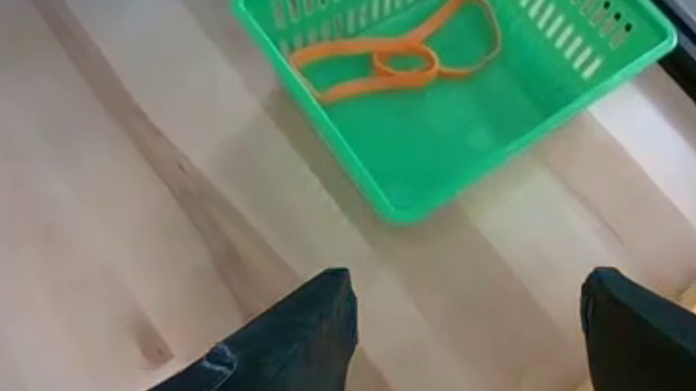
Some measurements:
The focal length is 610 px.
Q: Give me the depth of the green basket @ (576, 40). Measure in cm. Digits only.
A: 28.5
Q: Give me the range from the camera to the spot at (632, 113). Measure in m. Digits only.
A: 0.294
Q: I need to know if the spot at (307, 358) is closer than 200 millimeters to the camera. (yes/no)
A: yes
